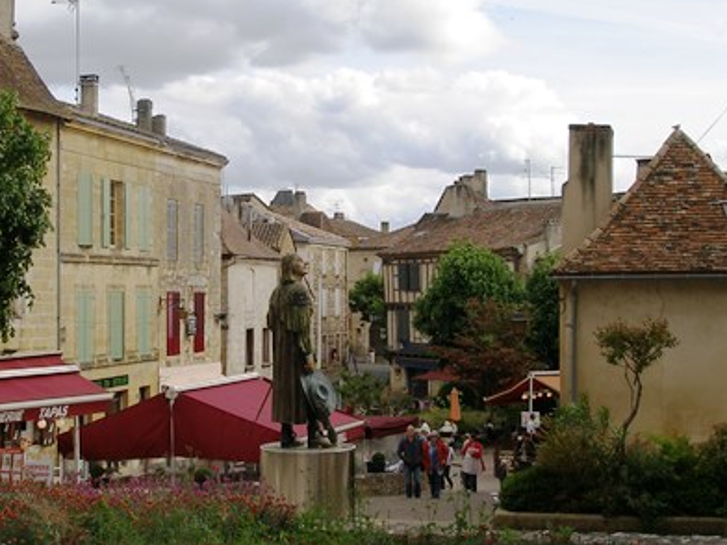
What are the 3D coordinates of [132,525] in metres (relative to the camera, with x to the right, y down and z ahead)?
(-2.16, 2.36, 12.43)

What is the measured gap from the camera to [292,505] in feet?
45.6

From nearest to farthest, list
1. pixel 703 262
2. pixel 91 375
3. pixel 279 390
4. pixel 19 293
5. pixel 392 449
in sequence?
pixel 279 390
pixel 19 293
pixel 703 262
pixel 91 375
pixel 392 449

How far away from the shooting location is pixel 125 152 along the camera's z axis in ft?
110

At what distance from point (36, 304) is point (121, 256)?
473 cm

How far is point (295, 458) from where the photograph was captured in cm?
1465

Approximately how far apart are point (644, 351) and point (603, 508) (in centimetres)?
292

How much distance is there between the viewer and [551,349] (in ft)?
162

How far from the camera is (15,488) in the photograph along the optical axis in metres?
15.0

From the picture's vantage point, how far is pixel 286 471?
14.7m

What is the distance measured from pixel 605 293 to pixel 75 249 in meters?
13.0

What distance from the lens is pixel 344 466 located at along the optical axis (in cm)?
1489

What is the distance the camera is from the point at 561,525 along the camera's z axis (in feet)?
60.2

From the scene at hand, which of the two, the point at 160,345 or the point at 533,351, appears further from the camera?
the point at 533,351

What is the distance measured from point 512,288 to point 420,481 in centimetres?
2852

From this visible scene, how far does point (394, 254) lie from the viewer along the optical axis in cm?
6883

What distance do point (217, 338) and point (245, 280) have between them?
7.09 metres

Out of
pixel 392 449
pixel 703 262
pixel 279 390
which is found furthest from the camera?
pixel 392 449

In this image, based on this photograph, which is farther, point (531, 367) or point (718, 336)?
point (531, 367)

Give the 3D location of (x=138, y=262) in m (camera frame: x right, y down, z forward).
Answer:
(-5.87, -0.26, 34.62)

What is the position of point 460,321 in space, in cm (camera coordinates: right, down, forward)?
(390, 197, 5412)

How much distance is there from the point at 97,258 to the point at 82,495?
723 inches

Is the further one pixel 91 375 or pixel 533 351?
pixel 533 351
